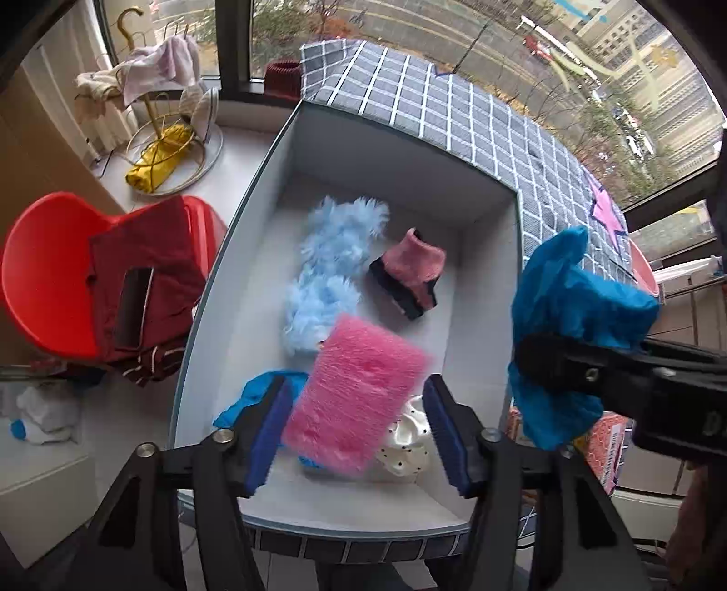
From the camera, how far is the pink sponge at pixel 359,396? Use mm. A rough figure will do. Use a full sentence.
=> From the viewpoint of this photo, the pink sponge at pixel 359,396 is 102 mm away.
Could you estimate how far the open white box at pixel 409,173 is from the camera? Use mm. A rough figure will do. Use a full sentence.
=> The open white box at pixel 409,173 lies at roughly 225 mm from the camera.
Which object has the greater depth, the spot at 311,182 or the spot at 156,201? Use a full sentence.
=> Comparing the spot at 311,182 with the spot at 156,201, the object at greater depth is the spot at 156,201.
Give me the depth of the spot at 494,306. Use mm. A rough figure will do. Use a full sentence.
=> The estimated depth of the spot at 494,306 from the camera is 208 mm.
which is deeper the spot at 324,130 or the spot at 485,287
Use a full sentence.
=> For the spot at 324,130 versus the spot at 485,287, the deeper object is the spot at 485,287.
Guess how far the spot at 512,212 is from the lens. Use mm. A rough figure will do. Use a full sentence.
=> Along the camera's viewing axis, the spot at 512,212 is 208 mm out.
